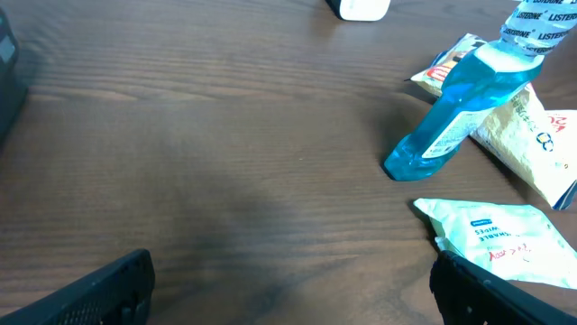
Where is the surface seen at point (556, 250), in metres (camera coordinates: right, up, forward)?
(0.212, -0.070, 0.230)

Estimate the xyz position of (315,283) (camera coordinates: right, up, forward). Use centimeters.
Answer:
(1.8, -8.6, 21.0)

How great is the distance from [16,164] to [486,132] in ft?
1.434

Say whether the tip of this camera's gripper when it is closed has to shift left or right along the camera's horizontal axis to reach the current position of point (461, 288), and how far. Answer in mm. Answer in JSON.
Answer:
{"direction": "right", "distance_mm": 47}

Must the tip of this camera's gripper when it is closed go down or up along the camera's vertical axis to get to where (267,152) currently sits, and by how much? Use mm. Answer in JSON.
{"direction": "up", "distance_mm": 44}

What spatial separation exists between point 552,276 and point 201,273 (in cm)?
26.5

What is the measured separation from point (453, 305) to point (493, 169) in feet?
0.964

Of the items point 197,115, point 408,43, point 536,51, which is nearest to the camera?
point 536,51

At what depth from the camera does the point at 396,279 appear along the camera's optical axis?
22.2 cm

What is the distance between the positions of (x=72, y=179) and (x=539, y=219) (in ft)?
1.247

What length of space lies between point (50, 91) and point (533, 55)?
0.380 m

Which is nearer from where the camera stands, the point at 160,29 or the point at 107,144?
the point at 107,144

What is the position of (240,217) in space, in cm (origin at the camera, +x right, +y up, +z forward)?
(-3.9, -4.2, 22.9)

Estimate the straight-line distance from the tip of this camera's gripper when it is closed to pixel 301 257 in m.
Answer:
0.130

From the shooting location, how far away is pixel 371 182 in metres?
0.273

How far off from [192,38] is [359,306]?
0.335 metres

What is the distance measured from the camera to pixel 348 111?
32.6 centimetres

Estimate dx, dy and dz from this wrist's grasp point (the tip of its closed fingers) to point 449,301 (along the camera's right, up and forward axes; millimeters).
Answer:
(48, -7, -10)

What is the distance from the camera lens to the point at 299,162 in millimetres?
271

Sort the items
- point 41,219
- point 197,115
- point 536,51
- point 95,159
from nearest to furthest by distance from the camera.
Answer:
point 536,51 < point 41,219 < point 95,159 < point 197,115

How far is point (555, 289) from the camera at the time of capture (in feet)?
0.796

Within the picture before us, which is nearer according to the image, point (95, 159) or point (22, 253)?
point (22, 253)

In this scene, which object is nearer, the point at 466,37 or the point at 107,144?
the point at 107,144

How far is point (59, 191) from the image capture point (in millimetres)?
213

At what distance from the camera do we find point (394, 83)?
1.229ft

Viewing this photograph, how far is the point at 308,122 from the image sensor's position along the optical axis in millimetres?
304

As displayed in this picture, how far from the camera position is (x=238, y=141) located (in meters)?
0.272
